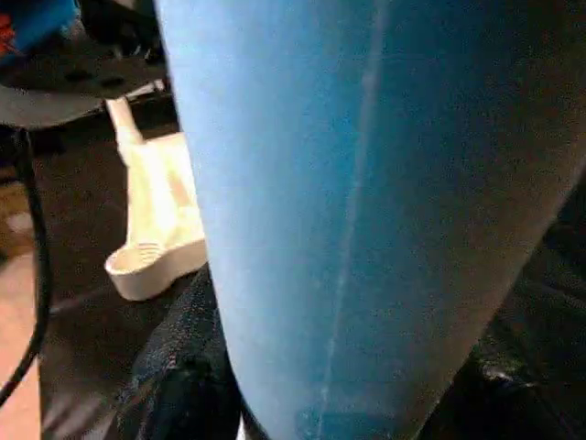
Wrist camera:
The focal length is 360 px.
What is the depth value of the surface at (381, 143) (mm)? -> 33
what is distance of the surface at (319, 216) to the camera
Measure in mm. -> 38
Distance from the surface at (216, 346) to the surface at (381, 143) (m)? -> 0.052
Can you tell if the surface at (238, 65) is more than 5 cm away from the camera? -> no
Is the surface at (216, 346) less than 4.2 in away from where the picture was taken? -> yes
